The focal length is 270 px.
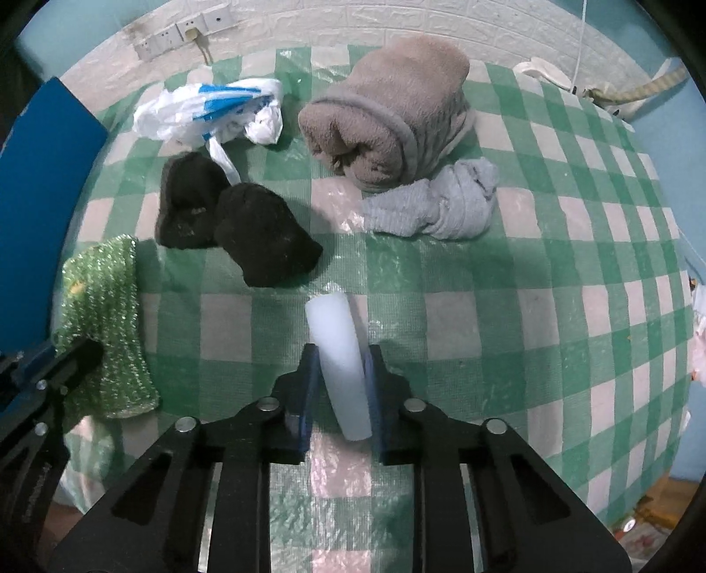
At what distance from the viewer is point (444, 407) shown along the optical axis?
121 millimetres

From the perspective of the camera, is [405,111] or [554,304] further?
[554,304]

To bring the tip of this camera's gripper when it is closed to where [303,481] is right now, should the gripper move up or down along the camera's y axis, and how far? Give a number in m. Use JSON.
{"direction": "down", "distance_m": 0.062}

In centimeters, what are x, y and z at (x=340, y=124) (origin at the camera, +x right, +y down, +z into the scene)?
(0.0, -6.9, 10.3)

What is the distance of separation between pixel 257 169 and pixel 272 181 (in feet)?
0.049

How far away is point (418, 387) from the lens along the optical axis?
125mm

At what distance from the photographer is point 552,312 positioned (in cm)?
13.0

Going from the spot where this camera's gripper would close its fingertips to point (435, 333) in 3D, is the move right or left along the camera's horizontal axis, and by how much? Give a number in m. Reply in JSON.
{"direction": "right", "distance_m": 0.047}

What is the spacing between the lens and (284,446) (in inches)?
2.55

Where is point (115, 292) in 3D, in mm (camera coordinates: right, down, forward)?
(-135, 4, 122)

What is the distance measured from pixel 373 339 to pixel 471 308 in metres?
0.055

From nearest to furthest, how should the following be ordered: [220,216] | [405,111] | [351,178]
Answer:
[405,111]
[220,216]
[351,178]

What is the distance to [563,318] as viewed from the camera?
128 mm

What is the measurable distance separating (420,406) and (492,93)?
232 millimetres

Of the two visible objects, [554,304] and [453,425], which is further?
[554,304]

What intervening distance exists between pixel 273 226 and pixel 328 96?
0.066 m

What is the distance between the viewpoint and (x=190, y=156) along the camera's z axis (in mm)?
119

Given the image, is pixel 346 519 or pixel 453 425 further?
pixel 346 519

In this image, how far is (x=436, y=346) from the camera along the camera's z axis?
0.130 metres

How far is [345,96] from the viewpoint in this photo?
0.099m

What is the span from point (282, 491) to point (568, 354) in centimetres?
18.3

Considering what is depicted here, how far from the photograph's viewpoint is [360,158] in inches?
4.95

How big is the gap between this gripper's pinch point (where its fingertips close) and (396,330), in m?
0.030

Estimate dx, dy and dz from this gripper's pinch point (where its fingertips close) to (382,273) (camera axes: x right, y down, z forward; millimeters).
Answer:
(20, -43, 11)

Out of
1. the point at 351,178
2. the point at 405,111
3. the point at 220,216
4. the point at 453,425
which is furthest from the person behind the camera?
the point at 351,178

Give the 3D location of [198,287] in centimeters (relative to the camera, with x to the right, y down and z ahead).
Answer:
(-8.0, 0.1, 13.8)

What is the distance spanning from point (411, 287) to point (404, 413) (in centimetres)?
7.7
